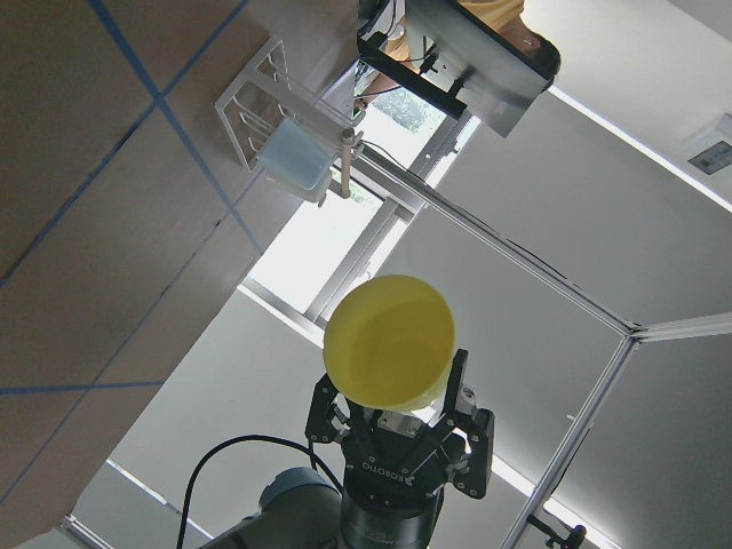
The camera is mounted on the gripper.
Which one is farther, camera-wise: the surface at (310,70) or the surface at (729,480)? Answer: The surface at (729,480)
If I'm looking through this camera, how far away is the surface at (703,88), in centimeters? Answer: 218cm
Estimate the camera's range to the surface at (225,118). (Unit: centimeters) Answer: 73cm
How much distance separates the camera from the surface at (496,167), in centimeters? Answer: 273cm
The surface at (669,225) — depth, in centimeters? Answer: 266cm
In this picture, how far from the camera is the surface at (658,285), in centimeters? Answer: 263cm
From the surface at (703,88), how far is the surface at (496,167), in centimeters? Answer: 93cm
